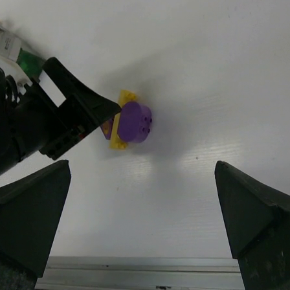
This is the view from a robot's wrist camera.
> Would you say the round purple brick at column 134, row 121 is less than 5 inches from the gripper's fingertips? Write 1 for yes and 0 for no.
0
